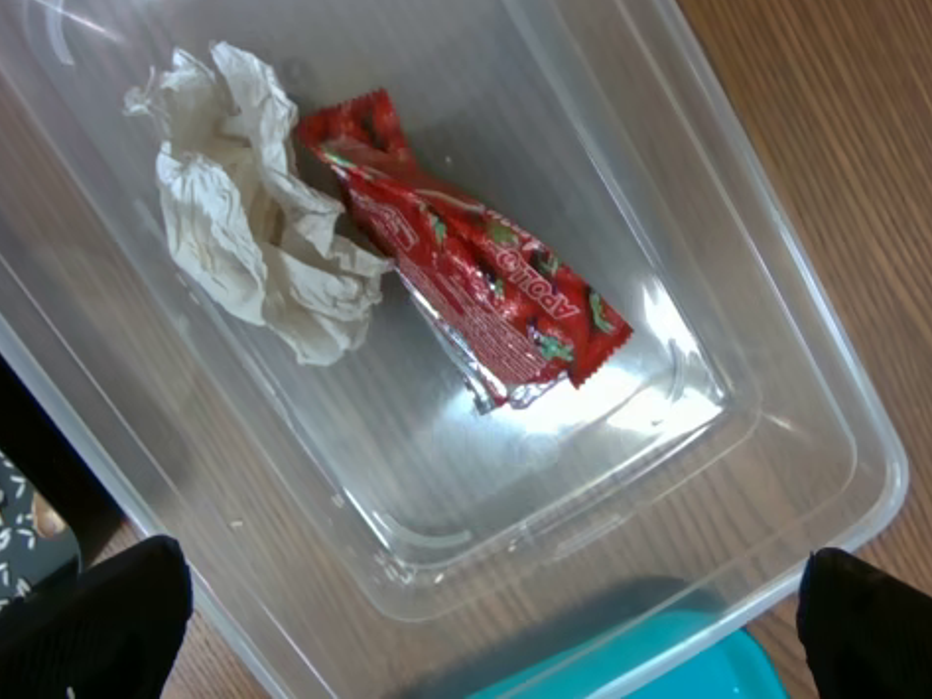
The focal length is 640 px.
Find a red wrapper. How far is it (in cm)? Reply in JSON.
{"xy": [531, 327], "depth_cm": 22.5}
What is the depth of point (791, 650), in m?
0.302
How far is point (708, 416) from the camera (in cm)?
28.2
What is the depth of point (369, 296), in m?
0.236
